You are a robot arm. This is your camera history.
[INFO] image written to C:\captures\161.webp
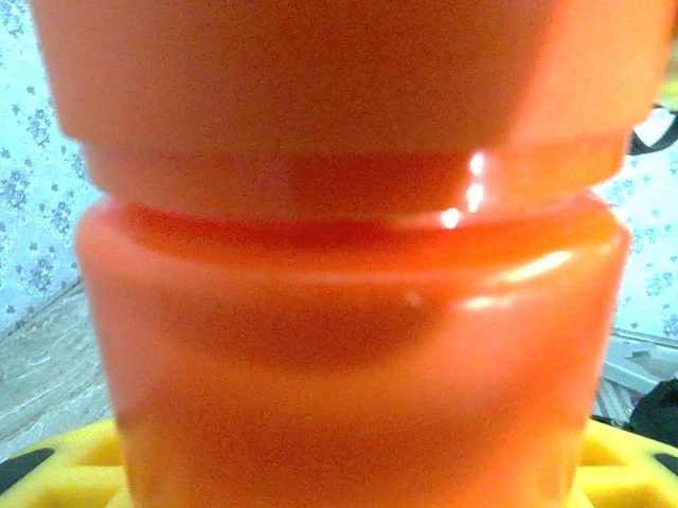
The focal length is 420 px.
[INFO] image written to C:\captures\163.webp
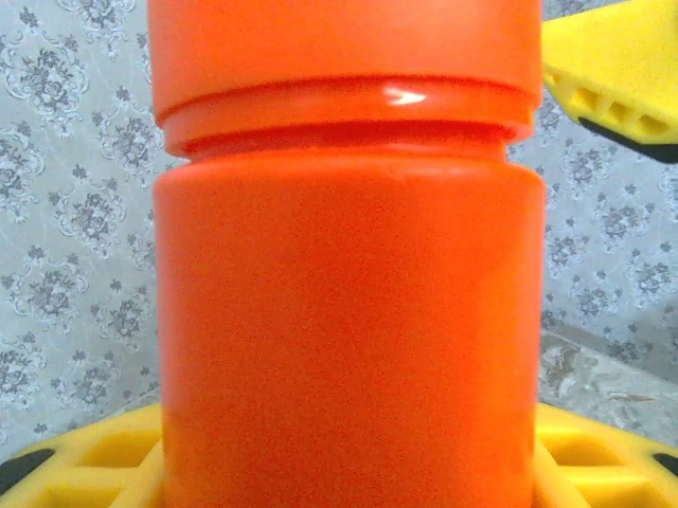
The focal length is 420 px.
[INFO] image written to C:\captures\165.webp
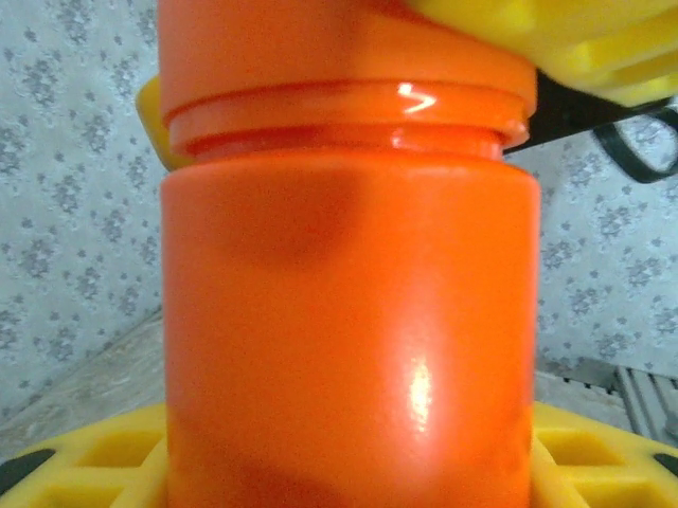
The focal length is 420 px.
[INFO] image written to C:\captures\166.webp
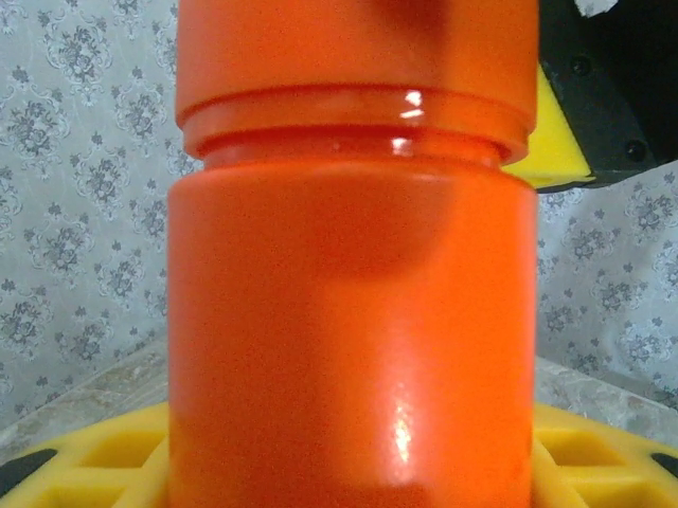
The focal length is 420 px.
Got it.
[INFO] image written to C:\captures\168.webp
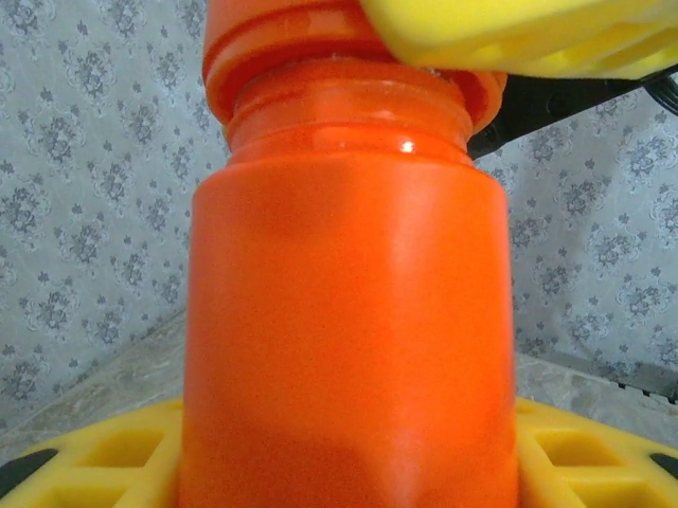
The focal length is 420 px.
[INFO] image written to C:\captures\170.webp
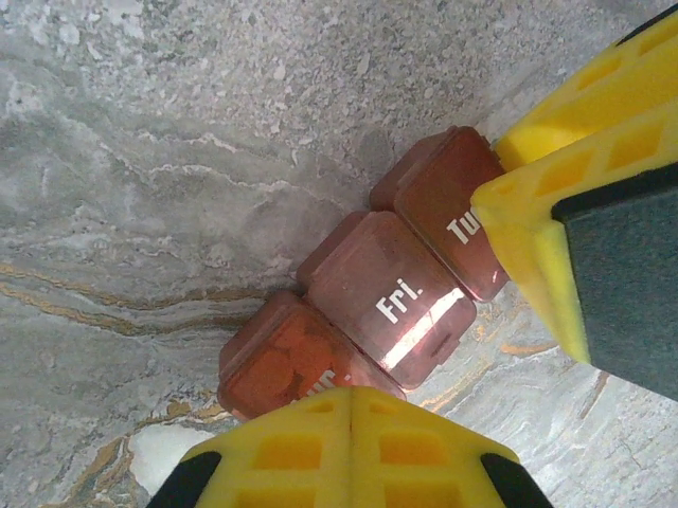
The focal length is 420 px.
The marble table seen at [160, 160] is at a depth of 9.8 cm.
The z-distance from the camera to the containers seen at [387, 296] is 9.6 cm.
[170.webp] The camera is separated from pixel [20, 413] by 9.6 cm.
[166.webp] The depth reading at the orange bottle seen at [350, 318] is 4.8 cm.
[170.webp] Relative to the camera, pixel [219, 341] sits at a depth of 10.8 cm.
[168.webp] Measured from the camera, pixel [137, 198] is 57.5 cm away.
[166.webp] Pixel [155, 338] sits 59.9 cm from the camera.
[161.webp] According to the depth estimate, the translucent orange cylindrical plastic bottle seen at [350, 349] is 4.5 cm from the camera.
